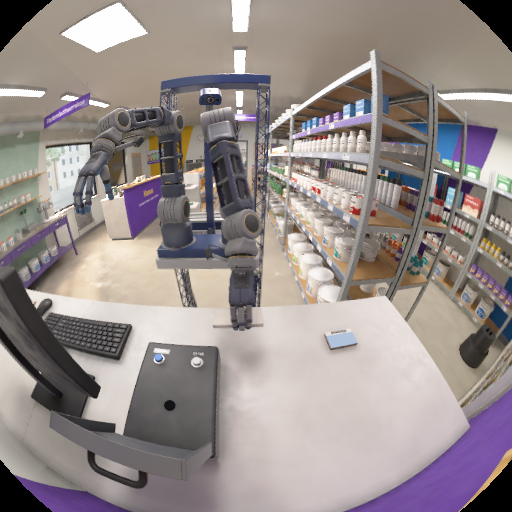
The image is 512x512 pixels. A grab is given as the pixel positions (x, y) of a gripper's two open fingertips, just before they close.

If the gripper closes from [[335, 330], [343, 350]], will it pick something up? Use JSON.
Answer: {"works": true}

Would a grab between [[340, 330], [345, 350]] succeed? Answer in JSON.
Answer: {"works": true}

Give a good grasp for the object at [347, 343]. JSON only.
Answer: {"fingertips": [[337, 329], [347, 351]]}

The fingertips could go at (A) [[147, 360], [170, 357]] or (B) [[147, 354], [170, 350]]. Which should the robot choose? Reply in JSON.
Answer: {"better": "A", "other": "misses"}

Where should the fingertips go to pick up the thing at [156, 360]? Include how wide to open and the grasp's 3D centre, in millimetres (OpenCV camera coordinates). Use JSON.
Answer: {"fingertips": [[150, 362], [167, 356]], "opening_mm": 44, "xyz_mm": [-216, 231, 362]}

